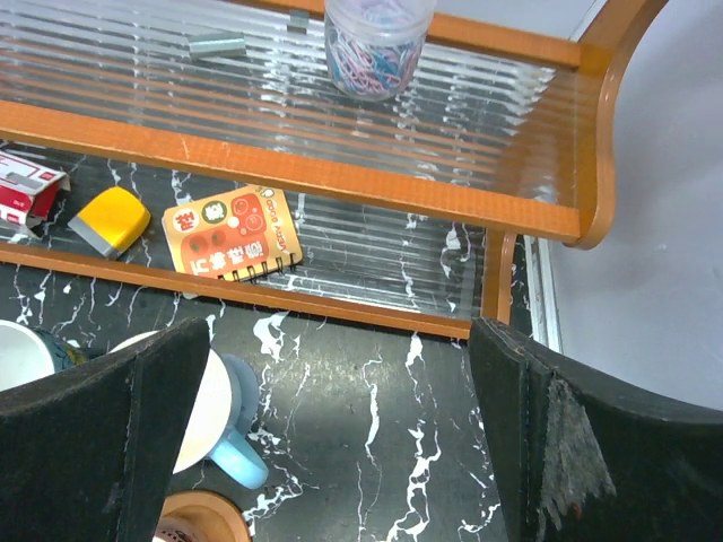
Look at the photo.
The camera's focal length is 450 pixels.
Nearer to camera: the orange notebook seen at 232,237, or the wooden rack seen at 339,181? The wooden rack.
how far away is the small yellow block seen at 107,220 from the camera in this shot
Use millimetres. Around 363 mm.
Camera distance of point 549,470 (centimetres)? Around 9.0 cm.
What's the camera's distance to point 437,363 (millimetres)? Around 387 mm.
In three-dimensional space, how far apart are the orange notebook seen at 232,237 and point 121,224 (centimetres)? Around 8.9 cm.
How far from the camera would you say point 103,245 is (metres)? Around 0.358 m.
